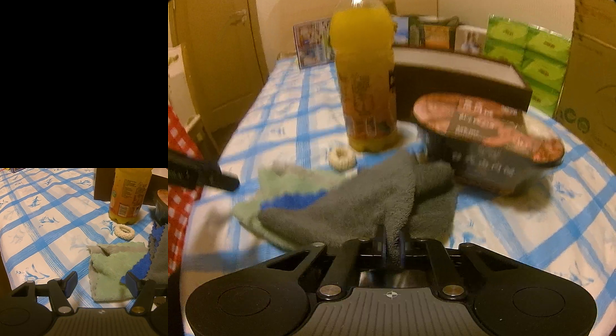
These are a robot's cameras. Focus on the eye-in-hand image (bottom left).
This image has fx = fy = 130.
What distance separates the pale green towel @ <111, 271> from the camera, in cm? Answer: About 22 cm.
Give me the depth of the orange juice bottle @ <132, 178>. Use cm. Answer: Depth: 24 cm.
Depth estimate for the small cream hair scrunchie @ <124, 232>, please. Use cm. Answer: 32 cm, roughly.
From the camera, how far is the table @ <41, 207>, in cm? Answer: The depth is 34 cm.
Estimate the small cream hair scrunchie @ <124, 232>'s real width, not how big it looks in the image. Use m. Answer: 0.05 m, roughly.
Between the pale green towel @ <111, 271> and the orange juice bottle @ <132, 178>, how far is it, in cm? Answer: Straight line: 19 cm.
